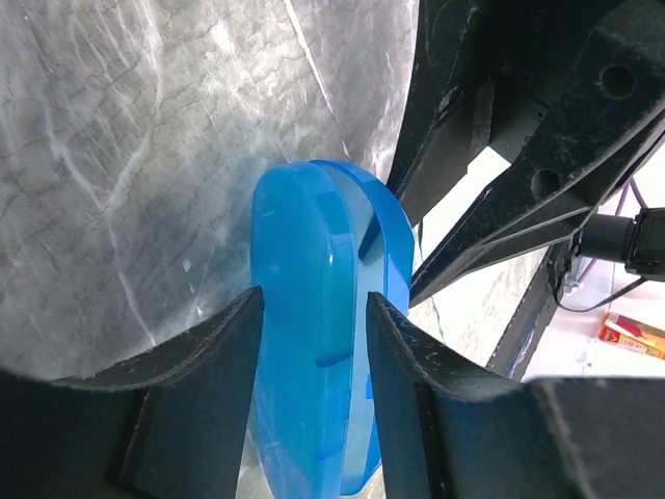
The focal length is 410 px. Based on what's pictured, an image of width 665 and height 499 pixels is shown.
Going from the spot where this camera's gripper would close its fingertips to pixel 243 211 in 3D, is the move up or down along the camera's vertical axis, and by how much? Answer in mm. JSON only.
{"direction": "up", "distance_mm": 35}

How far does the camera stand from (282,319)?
0.498 ft

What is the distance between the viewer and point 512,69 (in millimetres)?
133

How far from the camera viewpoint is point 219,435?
0.093 m

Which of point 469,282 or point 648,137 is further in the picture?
point 469,282

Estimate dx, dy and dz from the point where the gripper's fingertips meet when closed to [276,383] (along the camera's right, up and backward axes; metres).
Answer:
(-0.015, -0.034, -0.010)

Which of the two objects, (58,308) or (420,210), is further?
(420,210)

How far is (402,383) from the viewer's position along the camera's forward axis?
0.078 m

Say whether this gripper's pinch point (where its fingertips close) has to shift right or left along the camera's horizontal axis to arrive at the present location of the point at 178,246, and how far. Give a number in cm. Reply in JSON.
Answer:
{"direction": "left", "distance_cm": 5.2}

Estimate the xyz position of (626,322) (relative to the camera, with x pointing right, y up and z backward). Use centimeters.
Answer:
(68.5, -16.4, -93.4)

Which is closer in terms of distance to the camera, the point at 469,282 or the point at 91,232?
the point at 91,232

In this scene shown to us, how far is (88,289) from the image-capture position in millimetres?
135

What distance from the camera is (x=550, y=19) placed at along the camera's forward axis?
0.354 ft

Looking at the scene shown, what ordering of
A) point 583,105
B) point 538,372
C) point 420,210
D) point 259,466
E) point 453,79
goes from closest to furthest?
point 583,105 → point 453,79 → point 420,210 → point 259,466 → point 538,372

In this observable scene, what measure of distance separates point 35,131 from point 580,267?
26.25 inches

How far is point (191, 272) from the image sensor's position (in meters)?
0.162

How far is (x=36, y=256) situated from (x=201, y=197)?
0.057 meters

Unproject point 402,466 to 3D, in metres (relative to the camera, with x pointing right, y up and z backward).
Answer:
(0.014, -0.042, -0.078)

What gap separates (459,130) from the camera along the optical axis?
0.149 m

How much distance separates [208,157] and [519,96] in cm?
11.5

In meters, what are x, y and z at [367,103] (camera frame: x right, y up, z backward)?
(0.019, 0.079, -0.217)

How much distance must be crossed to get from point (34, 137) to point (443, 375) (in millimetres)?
127

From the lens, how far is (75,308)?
0.436ft

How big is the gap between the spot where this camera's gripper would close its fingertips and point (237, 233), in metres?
0.049

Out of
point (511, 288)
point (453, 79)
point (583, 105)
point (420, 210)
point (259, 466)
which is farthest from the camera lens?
point (511, 288)

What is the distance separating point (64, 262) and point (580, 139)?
15.4 cm

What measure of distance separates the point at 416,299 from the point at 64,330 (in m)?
0.127
